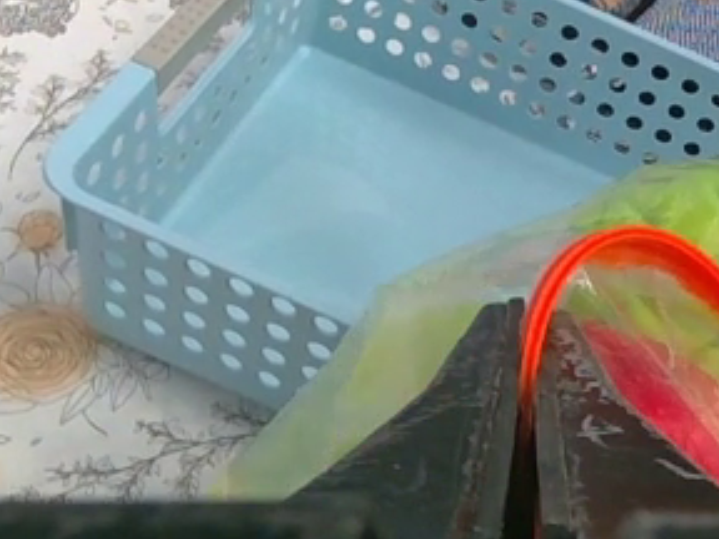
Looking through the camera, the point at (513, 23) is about 19 in away.
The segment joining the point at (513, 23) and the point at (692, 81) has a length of 3 in.
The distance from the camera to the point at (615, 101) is 19 in.
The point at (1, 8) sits 20 in from the camera.
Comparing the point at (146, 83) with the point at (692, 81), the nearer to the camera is the point at (146, 83).
